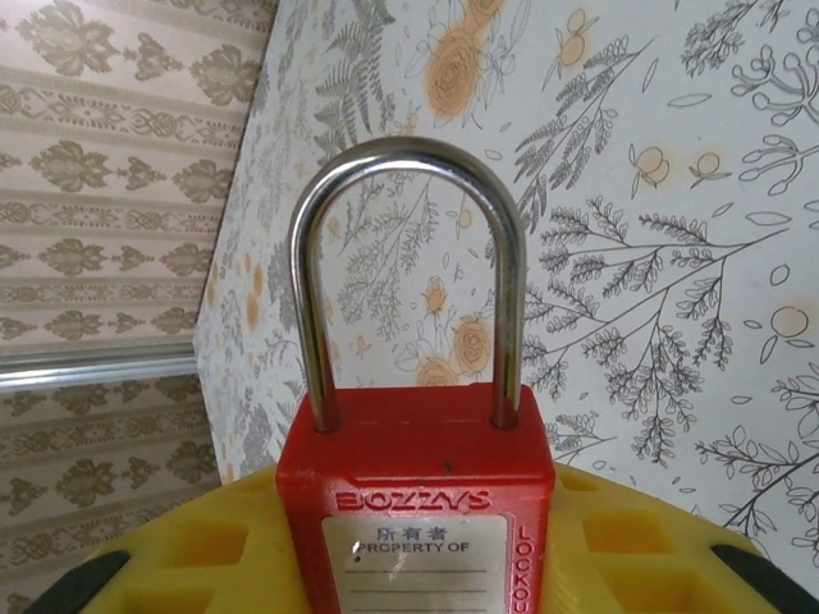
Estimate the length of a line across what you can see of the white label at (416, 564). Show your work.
True size ≈ 2.8 cm
Opposite edges: (332, 564), (506, 564)
Size in pixels = 506 - 332 = 174 px
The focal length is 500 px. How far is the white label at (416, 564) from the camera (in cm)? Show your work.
Depth = focal length × true size / size in pixels = 500 × 2.8 / 174 = 8.0 cm
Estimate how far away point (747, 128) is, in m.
0.150
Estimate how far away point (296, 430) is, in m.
0.082
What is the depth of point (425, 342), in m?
0.288
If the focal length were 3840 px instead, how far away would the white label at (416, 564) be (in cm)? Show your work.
Depth = focal length × true size / size in pixels = 3840 × 2.8 / 174 = 61.8 cm
